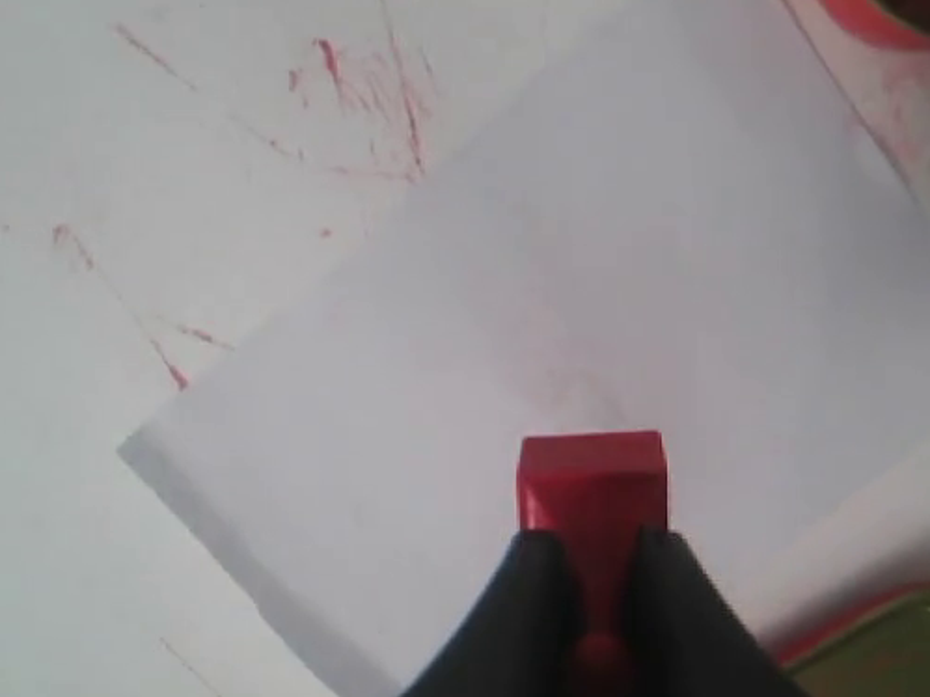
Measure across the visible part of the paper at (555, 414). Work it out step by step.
Actual span ≈ 15.7 cm
Endpoints: (293, 643), (870, 140)
Span in the image = √((870 - 293)² + (643 - 140)²) = 765 px
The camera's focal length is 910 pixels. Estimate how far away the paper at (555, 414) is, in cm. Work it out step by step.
Depth = focal length × actual span / span in the image = 910 × 15.7 / 765 = 18.7 cm
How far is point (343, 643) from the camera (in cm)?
19.4
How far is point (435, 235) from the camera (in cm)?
18.1
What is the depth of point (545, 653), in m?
0.090
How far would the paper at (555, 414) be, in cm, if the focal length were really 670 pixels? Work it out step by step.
Depth = focal length × actual span / span in the image = 670 × 15.7 / 765 = 13.8 cm
